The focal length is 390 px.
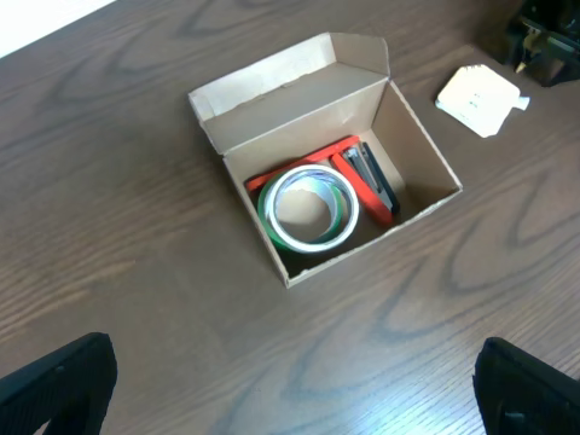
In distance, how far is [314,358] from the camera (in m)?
0.430

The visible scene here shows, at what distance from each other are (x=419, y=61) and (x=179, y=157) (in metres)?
0.344

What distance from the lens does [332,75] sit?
468 mm

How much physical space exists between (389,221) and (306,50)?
0.794ft

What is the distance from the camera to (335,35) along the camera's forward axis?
48.9cm

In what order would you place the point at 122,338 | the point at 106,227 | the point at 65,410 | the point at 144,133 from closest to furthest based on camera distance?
1. the point at 65,410
2. the point at 122,338
3. the point at 106,227
4. the point at 144,133

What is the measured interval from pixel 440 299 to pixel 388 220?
0.107 metres

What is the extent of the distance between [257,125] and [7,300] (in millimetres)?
352

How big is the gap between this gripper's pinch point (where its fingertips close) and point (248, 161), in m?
0.346

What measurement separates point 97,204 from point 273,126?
0.807ft

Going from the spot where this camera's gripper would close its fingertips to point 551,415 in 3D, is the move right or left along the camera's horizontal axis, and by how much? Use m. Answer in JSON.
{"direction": "right", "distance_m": 0.048}

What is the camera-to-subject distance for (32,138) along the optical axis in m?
0.503

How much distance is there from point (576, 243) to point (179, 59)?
553 millimetres

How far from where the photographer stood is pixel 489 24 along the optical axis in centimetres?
54.0

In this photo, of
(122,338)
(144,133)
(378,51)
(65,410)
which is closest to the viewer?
(65,410)

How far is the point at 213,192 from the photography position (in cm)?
48.1

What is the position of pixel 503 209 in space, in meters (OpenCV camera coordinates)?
(0.258, -0.010, 0.471)

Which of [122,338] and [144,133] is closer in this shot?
[122,338]

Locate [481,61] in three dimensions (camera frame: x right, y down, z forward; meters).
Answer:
(0.259, -0.212, 0.525)

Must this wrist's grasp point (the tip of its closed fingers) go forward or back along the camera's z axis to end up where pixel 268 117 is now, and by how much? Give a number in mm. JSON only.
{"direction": "forward", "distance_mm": 325}

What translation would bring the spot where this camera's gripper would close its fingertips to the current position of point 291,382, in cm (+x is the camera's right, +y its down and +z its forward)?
(0.2, 14.5, 32.8)

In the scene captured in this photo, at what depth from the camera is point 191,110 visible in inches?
20.11

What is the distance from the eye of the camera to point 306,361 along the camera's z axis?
0.429 m

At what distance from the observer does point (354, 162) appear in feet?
1.546

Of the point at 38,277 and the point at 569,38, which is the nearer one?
the point at 569,38

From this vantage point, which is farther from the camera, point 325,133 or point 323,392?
point 325,133

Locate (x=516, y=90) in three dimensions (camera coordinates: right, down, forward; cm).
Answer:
(29.1, -16.4, 49.8)
